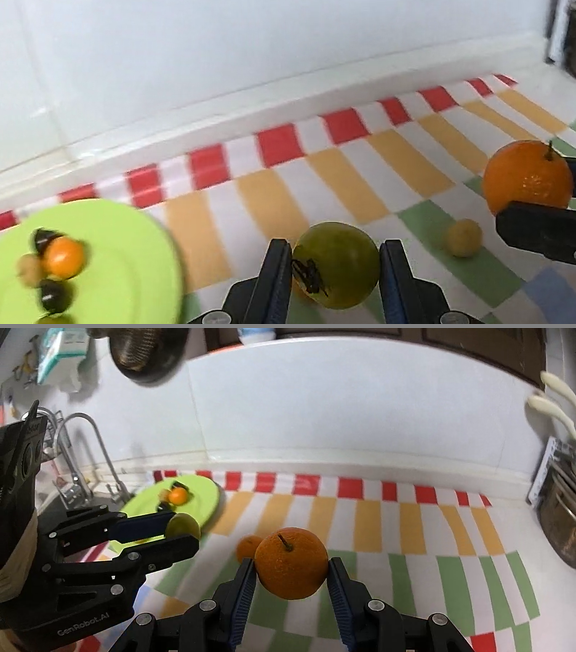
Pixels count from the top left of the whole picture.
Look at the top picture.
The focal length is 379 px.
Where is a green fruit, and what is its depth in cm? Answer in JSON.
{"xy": [335, 273], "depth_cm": 11.2}
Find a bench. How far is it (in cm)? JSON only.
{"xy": [400, 80], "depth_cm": 44.2}
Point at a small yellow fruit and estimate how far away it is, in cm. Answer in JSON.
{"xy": [464, 238], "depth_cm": 25.9}
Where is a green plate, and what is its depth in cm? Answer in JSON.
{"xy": [117, 279], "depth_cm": 24.2}
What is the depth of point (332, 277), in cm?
11.2
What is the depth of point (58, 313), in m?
0.21
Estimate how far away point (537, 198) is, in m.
0.14
